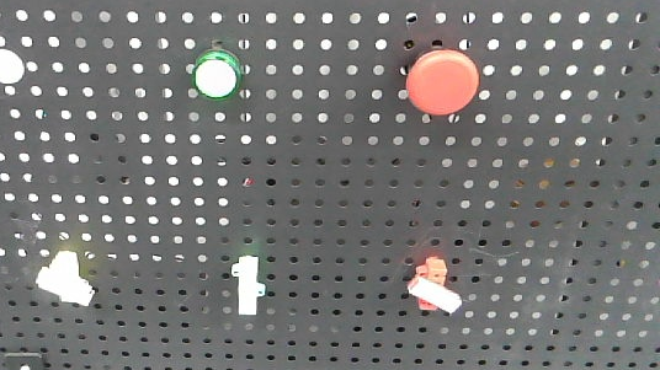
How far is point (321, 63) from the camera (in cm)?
35.4
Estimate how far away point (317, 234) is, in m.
0.408
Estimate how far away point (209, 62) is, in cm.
34.4
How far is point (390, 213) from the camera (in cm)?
39.7
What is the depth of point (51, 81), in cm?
36.5
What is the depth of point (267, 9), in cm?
34.2
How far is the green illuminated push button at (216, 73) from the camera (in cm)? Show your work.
Actual size ≈ 2.8 cm
Edges: (192, 73), (240, 73)
Size in the image = 240 - 192 = 48 px
Focal length ≈ 610 px
Depth = focal length * actual size / size in the image = 610 * 2.8 / 48 = 35.6 cm
